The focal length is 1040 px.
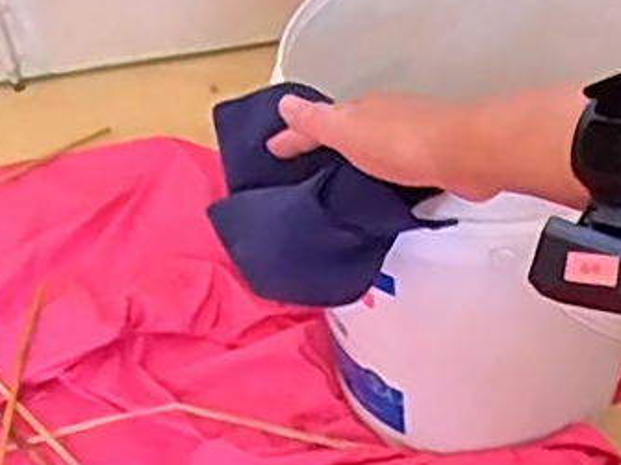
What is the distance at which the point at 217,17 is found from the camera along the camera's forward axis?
1188 millimetres

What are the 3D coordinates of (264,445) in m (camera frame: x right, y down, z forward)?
(-0.038, 0.174, 0.848)

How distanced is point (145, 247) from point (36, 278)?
0.107 metres

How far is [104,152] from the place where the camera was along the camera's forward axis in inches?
43.72

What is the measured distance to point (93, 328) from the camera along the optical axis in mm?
939

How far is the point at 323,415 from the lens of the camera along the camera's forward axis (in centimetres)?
86.6

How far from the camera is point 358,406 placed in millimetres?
863

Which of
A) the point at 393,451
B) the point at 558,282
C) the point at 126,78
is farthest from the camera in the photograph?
the point at 126,78

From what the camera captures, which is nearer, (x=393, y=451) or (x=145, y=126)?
(x=393, y=451)

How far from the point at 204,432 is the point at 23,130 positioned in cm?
53.6

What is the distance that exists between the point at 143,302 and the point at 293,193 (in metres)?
0.366

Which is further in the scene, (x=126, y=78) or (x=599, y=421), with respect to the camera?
(x=126, y=78)

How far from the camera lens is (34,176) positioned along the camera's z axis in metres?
1.107

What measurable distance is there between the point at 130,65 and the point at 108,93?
4.2cm

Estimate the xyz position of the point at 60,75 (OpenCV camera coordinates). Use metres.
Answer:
(-0.286, -0.180, 1.214)

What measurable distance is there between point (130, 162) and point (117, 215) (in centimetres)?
7.5

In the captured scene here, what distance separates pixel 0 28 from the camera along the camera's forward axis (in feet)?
3.855

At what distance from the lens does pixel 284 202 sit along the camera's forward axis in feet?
2.000

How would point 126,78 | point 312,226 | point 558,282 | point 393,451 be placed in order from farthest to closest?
point 126,78, point 393,451, point 312,226, point 558,282

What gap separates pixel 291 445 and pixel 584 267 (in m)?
0.475

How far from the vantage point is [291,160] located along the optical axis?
2.031ft

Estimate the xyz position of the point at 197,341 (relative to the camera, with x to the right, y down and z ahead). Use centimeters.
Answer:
(-10.1, 9.8, 93.8)

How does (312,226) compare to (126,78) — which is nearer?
(312,226)
